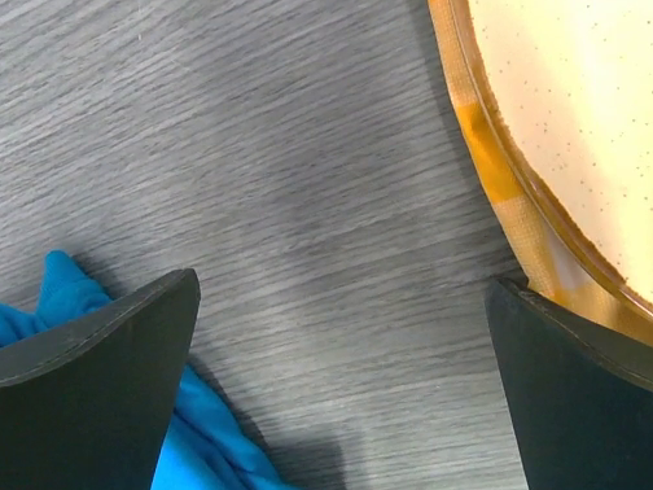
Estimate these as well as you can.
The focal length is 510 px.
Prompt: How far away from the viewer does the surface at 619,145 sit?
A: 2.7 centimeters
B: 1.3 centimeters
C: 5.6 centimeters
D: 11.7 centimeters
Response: D

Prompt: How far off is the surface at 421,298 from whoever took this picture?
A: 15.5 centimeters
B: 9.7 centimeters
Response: A

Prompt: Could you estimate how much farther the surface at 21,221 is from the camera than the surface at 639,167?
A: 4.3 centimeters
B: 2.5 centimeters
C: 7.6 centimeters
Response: C

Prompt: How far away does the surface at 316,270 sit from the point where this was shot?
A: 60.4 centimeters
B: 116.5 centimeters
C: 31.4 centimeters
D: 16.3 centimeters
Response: D

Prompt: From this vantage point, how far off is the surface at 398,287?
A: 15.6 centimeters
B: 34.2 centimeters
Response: A

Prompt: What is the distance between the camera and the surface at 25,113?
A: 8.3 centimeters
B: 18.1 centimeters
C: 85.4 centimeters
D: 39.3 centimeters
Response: B

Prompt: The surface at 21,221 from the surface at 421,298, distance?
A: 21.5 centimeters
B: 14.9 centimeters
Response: B

